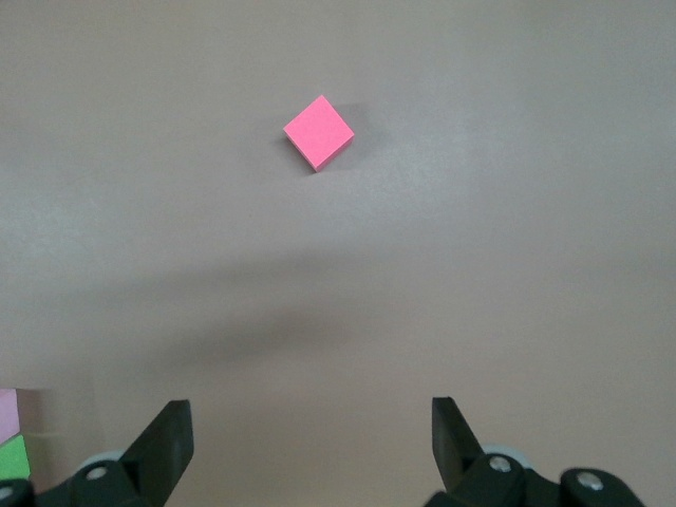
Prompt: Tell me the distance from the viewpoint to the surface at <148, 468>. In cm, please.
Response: The camera is 11.5 cm from the surface at <148, 468>.

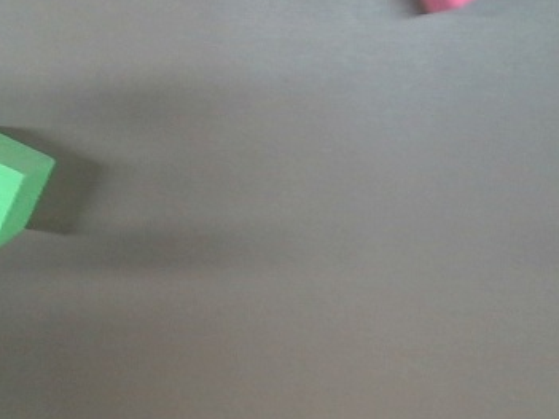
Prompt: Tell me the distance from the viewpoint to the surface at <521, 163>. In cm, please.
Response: The camera is 44.9 cm from the surface at <521, 163>.

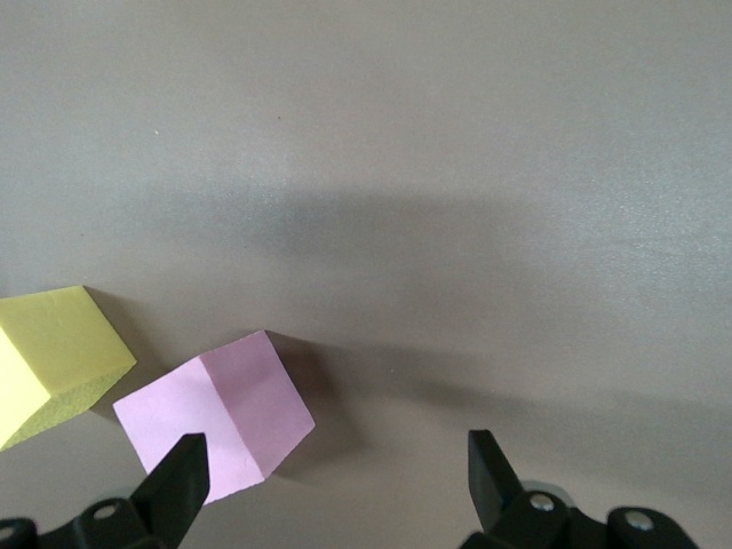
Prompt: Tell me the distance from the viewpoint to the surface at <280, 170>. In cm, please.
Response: The camera is 23.9 cm from the surface at <280, 170>.

